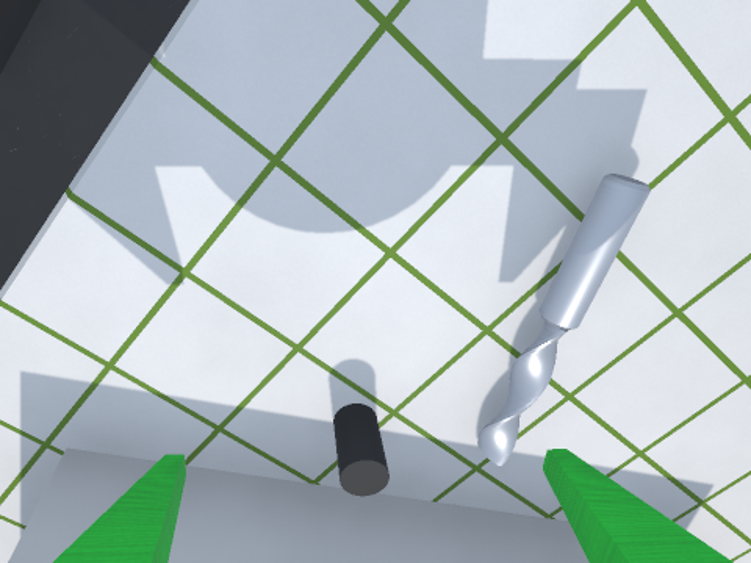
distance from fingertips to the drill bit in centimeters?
7.9 centimeters
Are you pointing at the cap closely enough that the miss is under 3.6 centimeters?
Yes
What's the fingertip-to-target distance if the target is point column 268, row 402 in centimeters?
5.8 centimeters
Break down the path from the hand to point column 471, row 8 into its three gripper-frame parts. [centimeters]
2.8 centimeters to the right, 11.1 centimeters up, 4.4 centimeters forward
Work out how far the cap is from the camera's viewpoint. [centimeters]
17.3 centimeters
